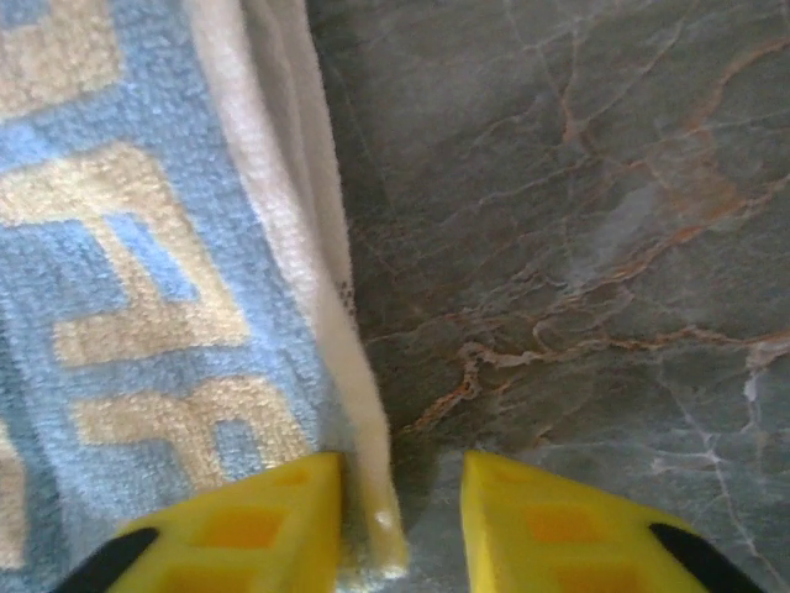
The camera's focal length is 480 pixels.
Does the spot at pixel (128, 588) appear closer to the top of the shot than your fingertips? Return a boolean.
False
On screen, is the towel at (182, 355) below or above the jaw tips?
Above
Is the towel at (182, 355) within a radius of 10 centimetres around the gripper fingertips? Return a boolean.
True
